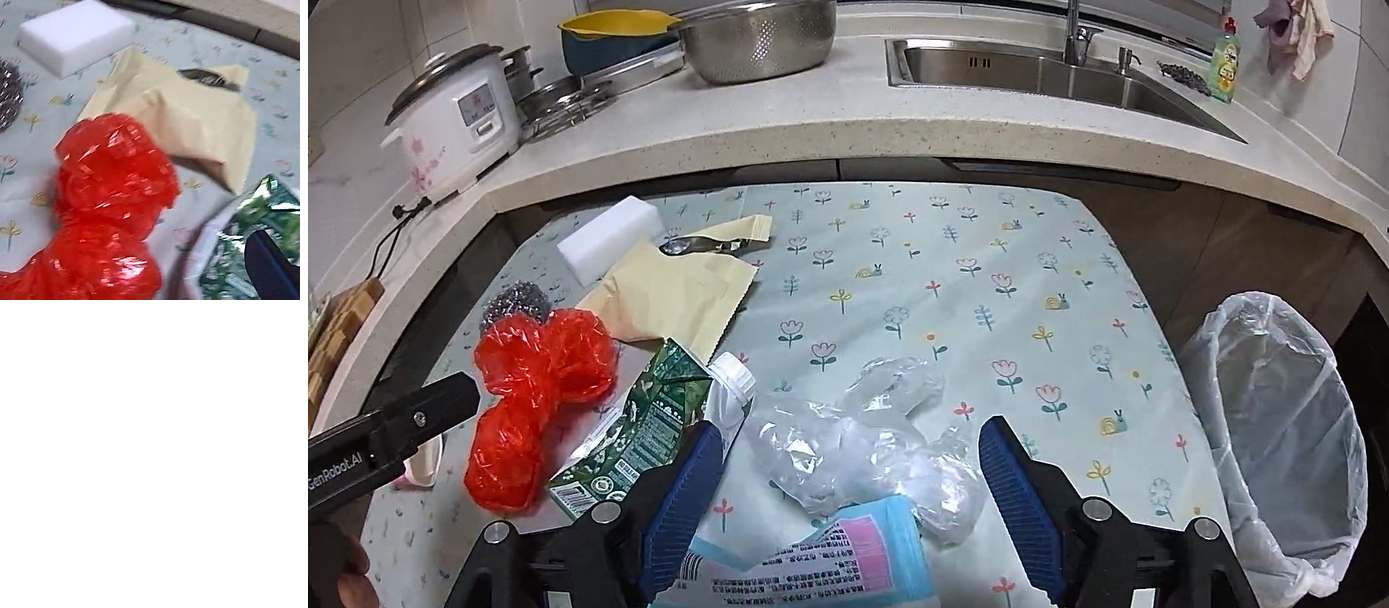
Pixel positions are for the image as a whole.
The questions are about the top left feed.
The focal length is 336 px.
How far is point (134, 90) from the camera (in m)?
0.255
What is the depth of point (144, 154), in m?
0.170
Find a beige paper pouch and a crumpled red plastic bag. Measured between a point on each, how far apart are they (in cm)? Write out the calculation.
Beige paper pouch: at (185, 112), depth: about 24.7 cm
Crumpled red plastic bag: at (98, 237), depth: about 15.6 cm
Difference across the image: about 9.1 cm
Depth difference = 24.7 - 15.6 = 9.1 cm
Total distance = sqrt(difference across the image^2 + depth difference^2) = sqrt(9.1^2 + 9.1^2) = 12.9 cm
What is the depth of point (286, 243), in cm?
19.1
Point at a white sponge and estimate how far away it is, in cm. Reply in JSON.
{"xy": [76, 38], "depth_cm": 29.6}
